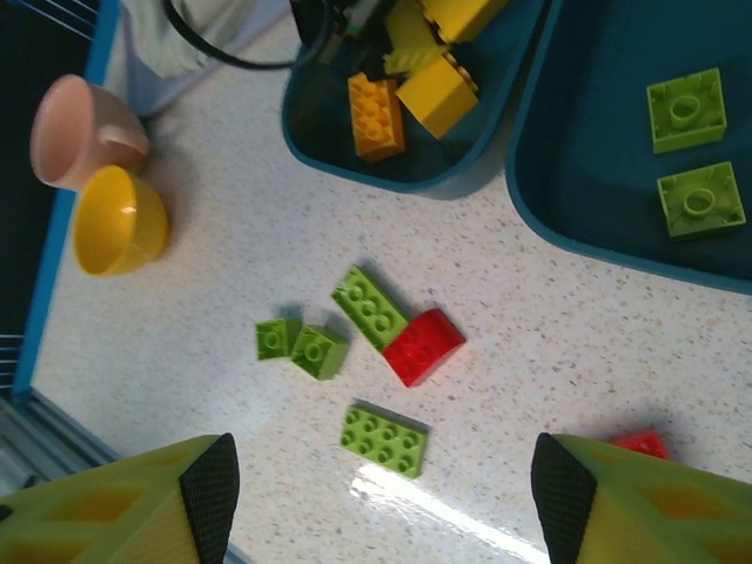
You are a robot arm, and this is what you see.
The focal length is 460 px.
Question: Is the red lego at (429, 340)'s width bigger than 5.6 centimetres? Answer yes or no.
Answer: no

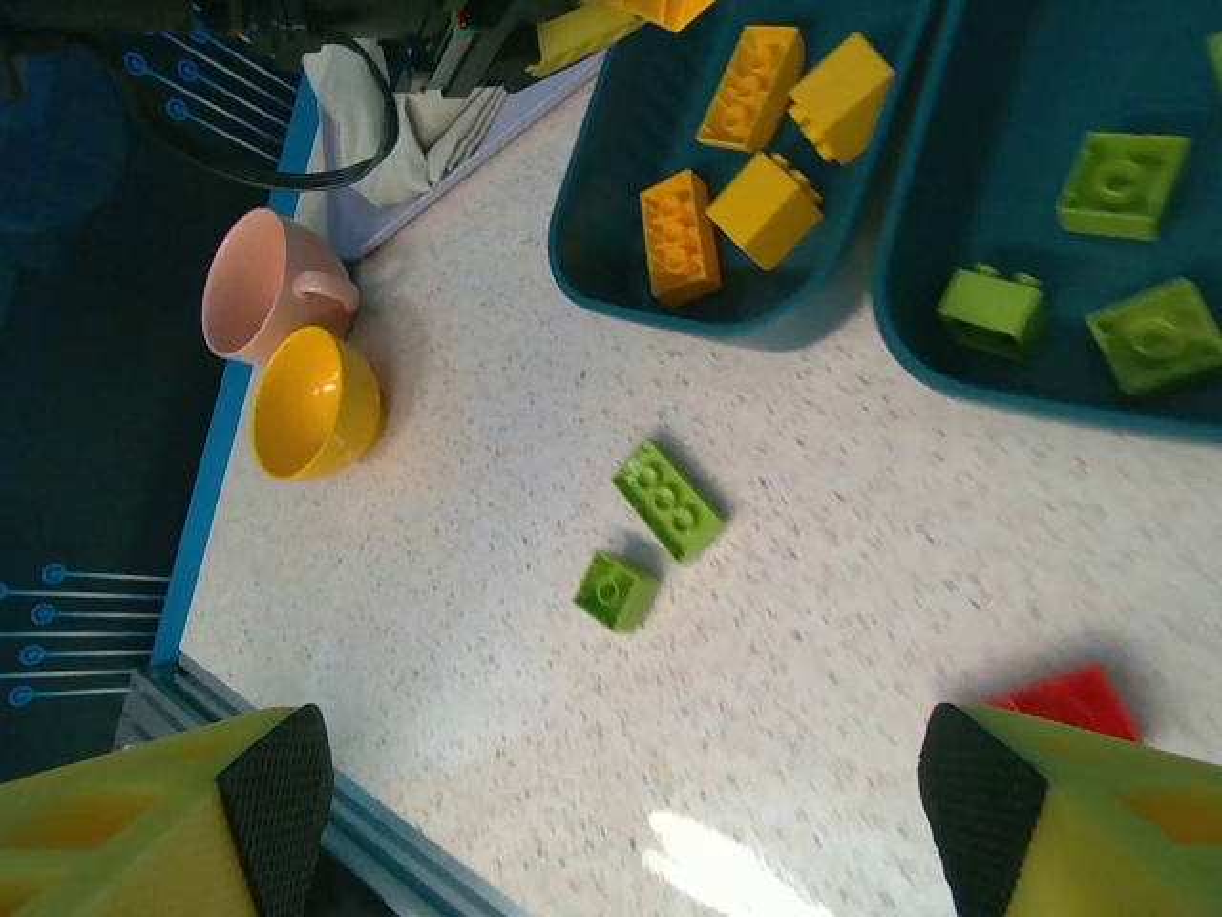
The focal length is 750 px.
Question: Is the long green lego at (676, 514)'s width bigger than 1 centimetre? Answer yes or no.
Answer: yes

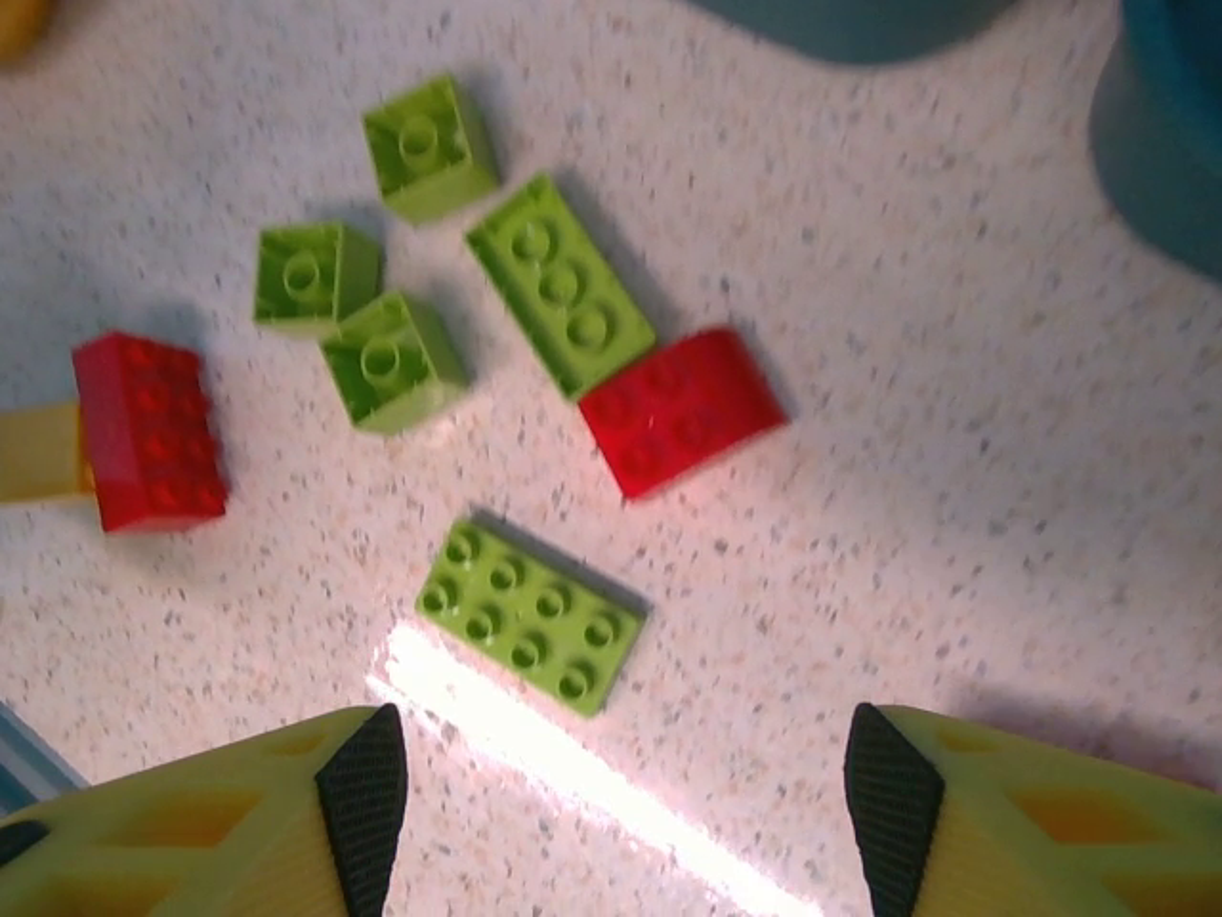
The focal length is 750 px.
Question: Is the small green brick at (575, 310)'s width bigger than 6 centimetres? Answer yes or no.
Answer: no

